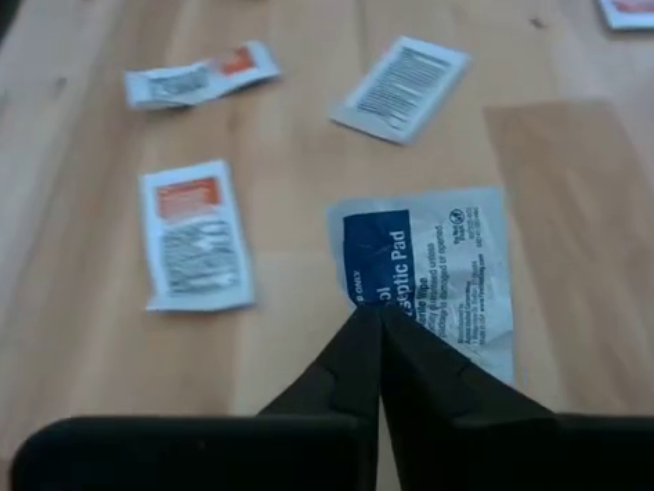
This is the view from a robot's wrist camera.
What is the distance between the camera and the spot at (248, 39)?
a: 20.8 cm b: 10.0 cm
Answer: a
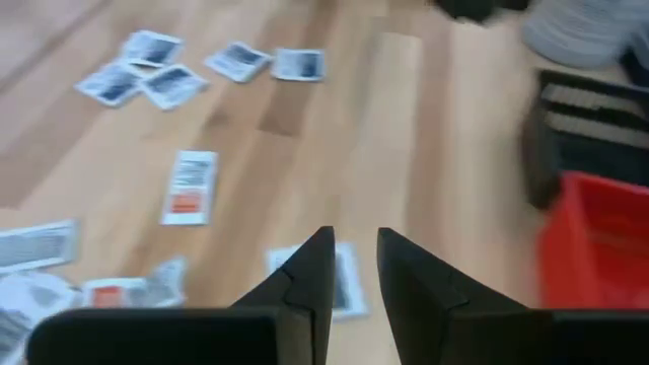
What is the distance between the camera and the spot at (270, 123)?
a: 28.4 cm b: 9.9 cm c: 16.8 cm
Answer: a
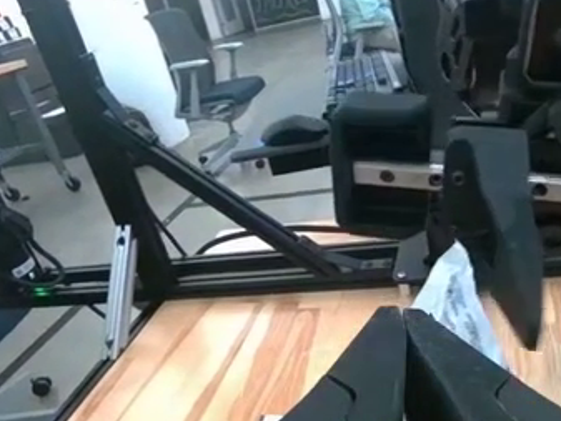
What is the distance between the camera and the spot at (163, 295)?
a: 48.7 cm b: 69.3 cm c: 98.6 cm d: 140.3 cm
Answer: b
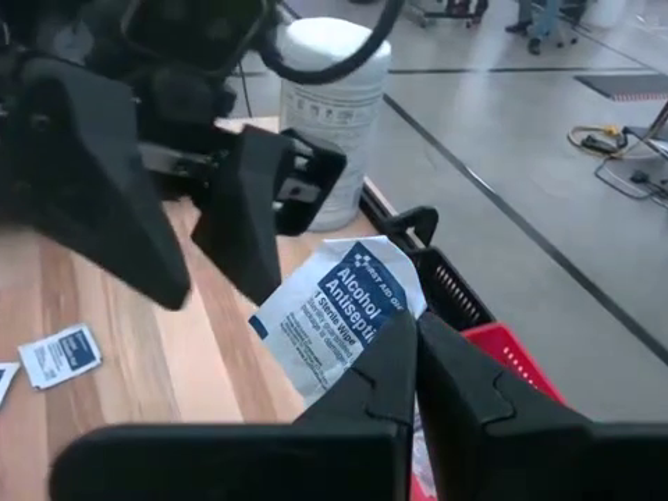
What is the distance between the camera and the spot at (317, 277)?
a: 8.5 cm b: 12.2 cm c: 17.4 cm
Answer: b
